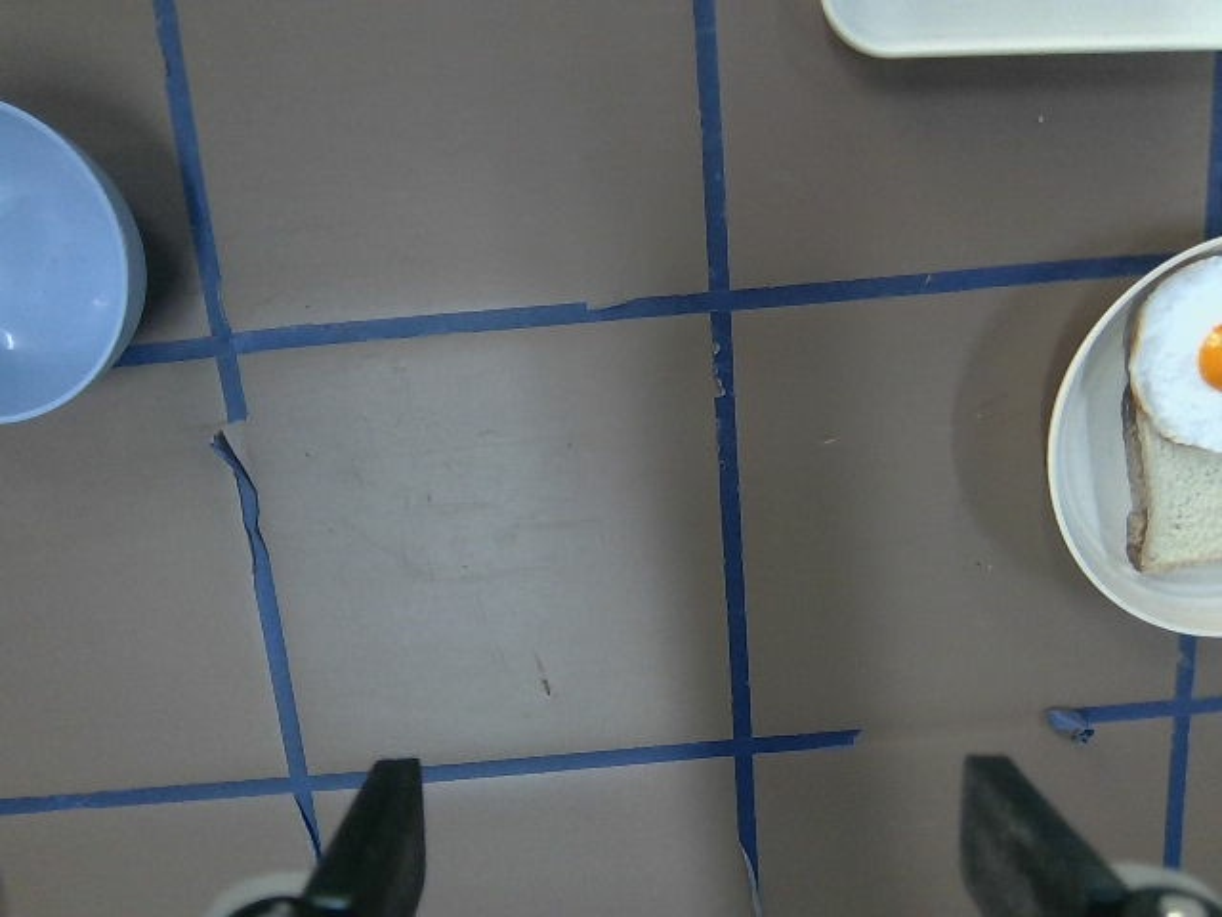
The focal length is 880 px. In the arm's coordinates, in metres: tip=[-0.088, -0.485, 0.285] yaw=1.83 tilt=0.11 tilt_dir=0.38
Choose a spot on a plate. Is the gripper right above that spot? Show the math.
Plate: at (1089, 472)
Spot straight below the gripper: (633, 455)
Error right in the picture: about 0.225 m
Error up in the picture: about -0.008 m
Picture right, in the arm's axes = (cos(yaw), sin(yaw)) = (cos(1.83), sin(1.83)) = (-0.256, 0.967)
Picture up, in the arm's axes = (-sin(yaw), cos(yaw)) = (-0.967, -0.256)
Move = error right * picture right + error up * picture up = 0.225 * (-0.256, 0.967) + (-0.008) * (-0.967, -0.256) = (-0.050, 0.220) m
Goal = tip + move = (-0.088, -0.485) + (-0.050, 0.220) = (-0.138, -0.265) m
Length of the move = sqrt((-0.050)^2 + 0.220^2) = 0.226 m
Lined up (within 0.02 m)? 0.226 >= 0.02, so no
